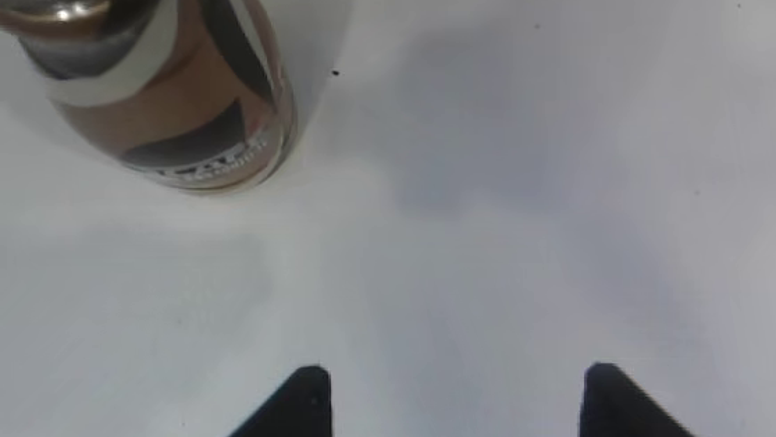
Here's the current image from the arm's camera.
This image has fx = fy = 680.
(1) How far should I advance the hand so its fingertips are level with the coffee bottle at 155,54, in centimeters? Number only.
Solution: 3.5
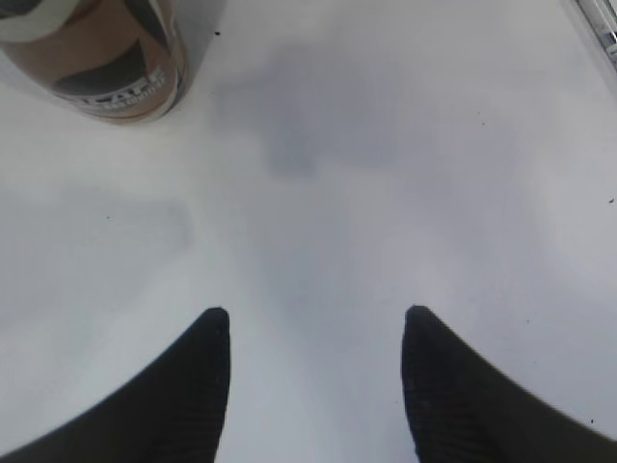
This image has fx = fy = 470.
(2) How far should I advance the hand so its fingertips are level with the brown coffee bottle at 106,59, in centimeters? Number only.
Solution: 5.3
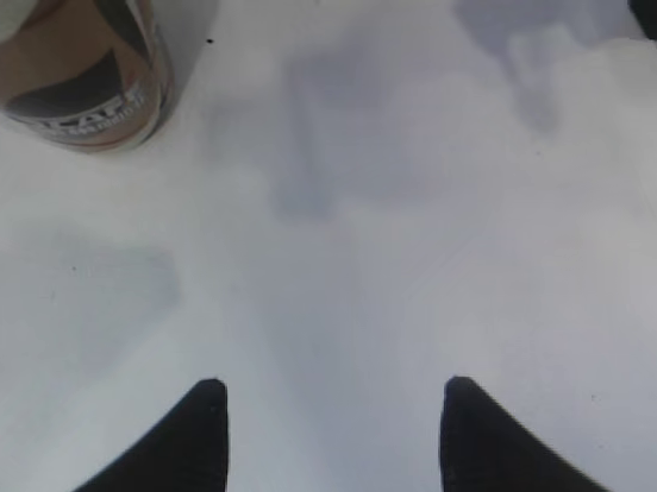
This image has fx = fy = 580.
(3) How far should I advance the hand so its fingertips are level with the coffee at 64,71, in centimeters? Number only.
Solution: 5.1
